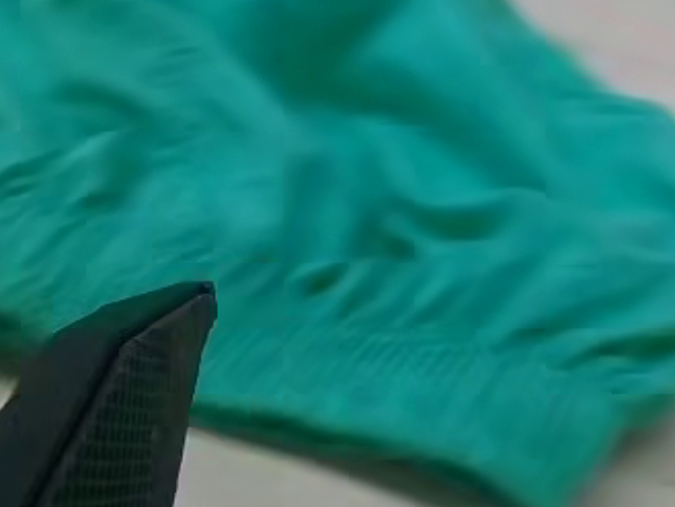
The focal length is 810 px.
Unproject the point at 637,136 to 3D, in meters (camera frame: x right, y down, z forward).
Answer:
(0.087, -0.034, 0.227)

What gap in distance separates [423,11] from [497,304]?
0.295ft

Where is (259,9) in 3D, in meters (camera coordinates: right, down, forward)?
(-0.020, -0.064, 0.212)

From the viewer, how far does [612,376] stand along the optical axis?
154mm

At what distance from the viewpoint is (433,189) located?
0.621ft

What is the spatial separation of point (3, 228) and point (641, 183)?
0.157 meters

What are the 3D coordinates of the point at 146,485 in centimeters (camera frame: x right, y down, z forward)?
(-1.9, 2.3, 8.2)

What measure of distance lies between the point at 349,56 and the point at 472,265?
77 millimetres

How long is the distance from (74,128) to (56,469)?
0.128 m

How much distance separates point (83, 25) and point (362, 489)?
12.7cm

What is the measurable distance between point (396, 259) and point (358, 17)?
77 millimetres

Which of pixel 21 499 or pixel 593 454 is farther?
pixel 593 454

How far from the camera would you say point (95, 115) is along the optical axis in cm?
18.1

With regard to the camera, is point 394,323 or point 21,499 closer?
point 21,499

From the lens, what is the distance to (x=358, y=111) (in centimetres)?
21.4

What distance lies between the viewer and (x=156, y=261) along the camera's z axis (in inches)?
6.40

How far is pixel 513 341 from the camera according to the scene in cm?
16.0

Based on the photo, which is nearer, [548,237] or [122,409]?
[122,409]

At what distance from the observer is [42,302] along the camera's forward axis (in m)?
0.161

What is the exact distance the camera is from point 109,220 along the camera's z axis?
16.7 centimetres

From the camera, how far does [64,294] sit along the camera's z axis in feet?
0.529
